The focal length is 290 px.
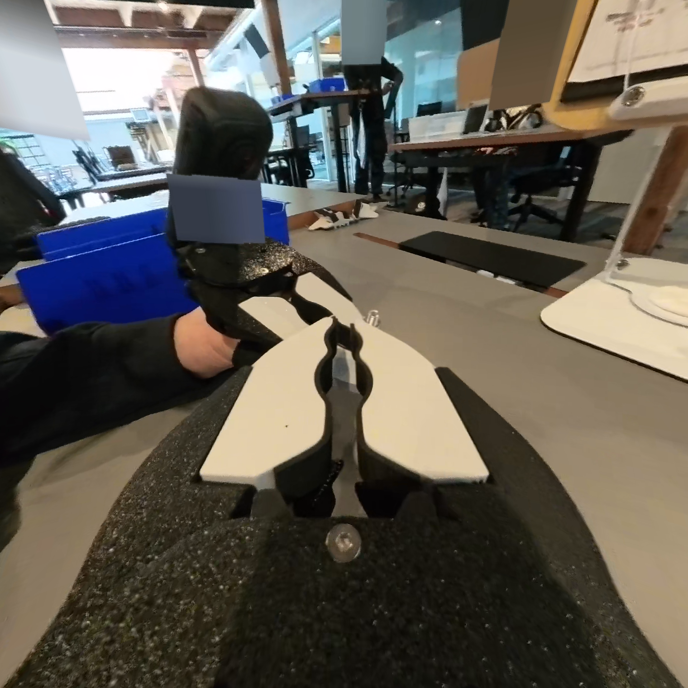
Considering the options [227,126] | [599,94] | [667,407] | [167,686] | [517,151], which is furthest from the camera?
[517,151]

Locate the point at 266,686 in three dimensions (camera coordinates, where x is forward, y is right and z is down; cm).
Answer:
(3.5, -1.0, 4.2)

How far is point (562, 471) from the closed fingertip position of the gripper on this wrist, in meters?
0.151

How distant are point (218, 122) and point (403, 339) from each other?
0.696 ft

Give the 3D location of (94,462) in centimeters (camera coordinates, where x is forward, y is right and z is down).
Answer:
(20.5, -17.7, 8.4)

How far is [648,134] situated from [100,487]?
4.034m

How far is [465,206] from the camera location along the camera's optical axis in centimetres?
332.5

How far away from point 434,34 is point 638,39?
16.602 feet

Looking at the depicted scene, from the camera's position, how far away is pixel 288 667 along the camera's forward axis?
0.120 ft

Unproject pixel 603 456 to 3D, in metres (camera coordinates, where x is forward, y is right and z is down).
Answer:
(0.168, 0.151, 0.065)

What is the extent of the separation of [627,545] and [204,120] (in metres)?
0.278

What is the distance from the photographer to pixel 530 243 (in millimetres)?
447

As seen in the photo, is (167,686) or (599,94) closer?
(167,686)

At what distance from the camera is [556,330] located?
10.31 inches

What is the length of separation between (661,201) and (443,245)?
211.0 cm

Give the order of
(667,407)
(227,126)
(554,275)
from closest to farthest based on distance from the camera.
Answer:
1. (227,126)
2. (667,407)
3. (554,275)

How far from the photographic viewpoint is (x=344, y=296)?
203 millimetres

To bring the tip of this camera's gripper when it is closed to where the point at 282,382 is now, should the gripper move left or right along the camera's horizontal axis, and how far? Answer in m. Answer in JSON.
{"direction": "left", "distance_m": 0.019}

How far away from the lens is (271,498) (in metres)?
0.058

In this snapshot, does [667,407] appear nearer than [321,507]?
No

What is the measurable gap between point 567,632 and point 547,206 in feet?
12.710

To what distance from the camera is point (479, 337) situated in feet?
0.892

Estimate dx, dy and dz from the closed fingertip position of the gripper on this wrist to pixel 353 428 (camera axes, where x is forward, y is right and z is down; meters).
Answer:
(0.062, 0.006, 0.070)

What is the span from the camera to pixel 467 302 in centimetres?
32.5

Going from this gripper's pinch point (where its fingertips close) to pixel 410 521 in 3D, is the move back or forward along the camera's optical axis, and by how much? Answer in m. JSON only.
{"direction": "back", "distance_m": 0.091}

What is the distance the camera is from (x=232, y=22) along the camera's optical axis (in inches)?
196.21

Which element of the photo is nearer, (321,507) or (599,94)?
(321,507)
